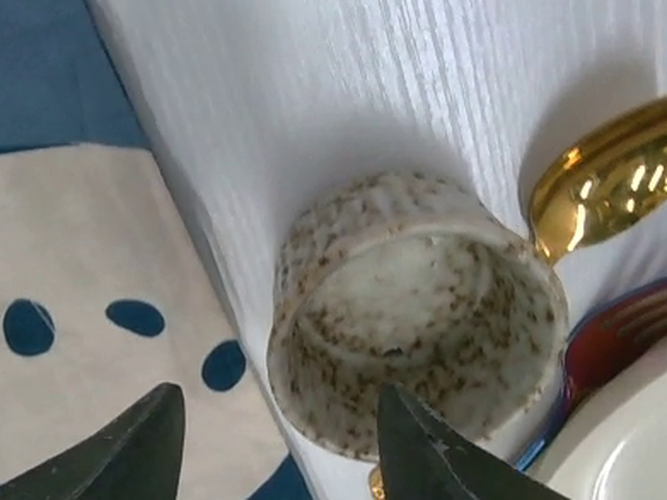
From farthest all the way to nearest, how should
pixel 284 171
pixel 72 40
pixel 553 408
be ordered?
pixel 553 408 → pixel 284 171 → pixel 72 40

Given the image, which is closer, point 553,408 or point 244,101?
point 244,101

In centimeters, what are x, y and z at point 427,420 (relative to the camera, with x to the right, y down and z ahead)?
(1.7, 3.0, 11.8)

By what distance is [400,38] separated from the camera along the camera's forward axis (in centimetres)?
16.1

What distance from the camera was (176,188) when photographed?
170 millimetres

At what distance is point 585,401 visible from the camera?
221mm

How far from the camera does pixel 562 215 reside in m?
0.180

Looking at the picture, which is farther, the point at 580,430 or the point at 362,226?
the point at 580,430

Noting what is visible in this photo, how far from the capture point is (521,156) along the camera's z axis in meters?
0.179

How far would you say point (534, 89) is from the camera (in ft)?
0.561

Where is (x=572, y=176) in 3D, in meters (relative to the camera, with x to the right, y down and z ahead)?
(0.059, -0.018, 0.171)

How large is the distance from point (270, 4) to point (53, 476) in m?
0.111

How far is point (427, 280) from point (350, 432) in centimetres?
4.7

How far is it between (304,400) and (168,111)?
7.8cm

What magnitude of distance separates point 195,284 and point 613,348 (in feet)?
0.433

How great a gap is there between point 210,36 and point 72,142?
4.2 cm

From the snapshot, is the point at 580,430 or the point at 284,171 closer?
the point at 284,171

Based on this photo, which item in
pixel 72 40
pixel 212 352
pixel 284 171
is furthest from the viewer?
pixel 212 352

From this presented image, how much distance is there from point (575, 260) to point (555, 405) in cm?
5.5

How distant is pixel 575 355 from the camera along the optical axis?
0.213 meters

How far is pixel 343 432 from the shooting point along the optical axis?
0.173m

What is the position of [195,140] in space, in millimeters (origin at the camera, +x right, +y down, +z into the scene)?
(-34, -27, 165)

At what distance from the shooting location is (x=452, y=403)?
0.184m
